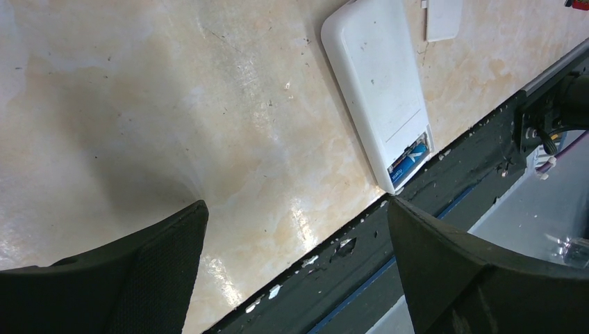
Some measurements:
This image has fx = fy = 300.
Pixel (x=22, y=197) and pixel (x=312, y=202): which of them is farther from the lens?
pixel (x=312, y=202)
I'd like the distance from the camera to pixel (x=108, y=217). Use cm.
13.3
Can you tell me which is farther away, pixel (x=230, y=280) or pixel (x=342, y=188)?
pixel (x=342, y=188)
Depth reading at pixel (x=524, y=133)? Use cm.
33.2
